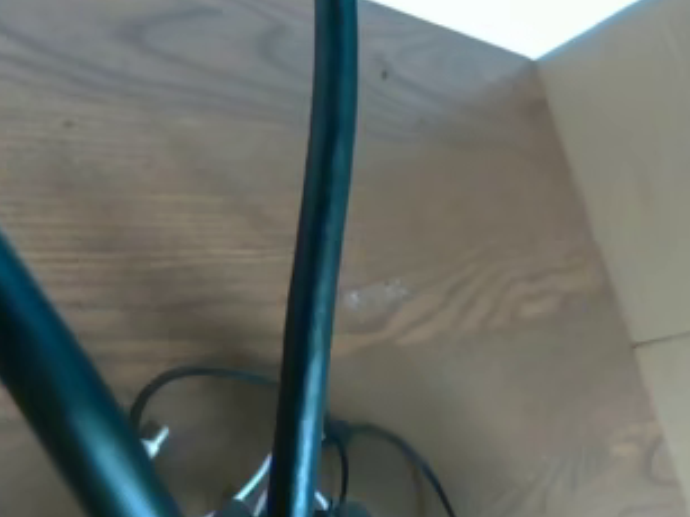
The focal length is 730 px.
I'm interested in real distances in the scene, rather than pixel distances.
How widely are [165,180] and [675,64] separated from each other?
710 mm

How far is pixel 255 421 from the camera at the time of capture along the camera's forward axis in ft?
1.53

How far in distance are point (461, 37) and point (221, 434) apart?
0.63 meters

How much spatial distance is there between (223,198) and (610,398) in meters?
0.57

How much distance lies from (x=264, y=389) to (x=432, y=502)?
0.18m

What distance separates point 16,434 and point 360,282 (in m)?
0.31

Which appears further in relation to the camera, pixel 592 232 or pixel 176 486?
pixel 592 232

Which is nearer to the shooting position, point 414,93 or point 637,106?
point 414,93

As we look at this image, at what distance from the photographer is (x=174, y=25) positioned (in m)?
0.54

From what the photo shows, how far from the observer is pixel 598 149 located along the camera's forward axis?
0.99 m

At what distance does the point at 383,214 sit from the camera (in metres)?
0.65

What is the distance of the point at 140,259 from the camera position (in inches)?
17.41

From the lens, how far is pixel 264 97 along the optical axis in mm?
585

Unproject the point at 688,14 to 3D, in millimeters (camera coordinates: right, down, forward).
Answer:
(411, -292, 909)

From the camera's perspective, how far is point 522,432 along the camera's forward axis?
70.3 cm

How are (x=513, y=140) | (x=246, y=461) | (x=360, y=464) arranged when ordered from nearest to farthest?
(x=246, y=461) → (x=360, y=464) → (x=513, y=140)

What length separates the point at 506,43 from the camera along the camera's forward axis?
3.209ft

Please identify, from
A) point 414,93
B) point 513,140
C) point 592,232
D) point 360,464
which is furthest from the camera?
point 592,232

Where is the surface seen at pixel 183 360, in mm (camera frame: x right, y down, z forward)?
(-100, 63, 442)

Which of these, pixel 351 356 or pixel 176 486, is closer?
pixel 176 486

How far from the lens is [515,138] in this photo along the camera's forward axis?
0.92 meters

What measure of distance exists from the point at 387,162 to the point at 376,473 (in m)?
0.29

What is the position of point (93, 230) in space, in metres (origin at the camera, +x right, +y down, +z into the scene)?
(-0.149, -0.017, 0.425)
